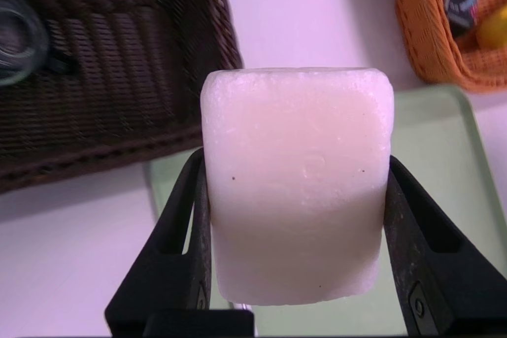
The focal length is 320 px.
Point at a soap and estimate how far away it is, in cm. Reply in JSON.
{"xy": [298, 185], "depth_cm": 11.0}
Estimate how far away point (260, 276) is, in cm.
12.0
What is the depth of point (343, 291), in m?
0.123
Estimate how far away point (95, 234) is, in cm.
29.9
